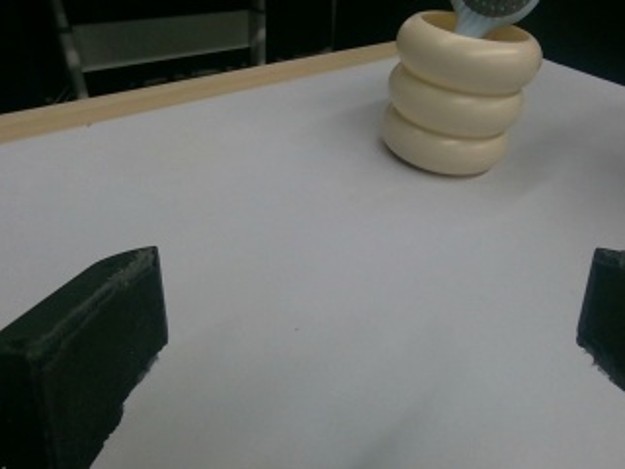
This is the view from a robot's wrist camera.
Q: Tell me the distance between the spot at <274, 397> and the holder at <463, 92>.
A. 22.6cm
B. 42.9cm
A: A
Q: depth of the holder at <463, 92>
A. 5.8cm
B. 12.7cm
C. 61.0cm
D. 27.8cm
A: D
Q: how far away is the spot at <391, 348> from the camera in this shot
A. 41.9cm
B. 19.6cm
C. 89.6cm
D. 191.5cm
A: B
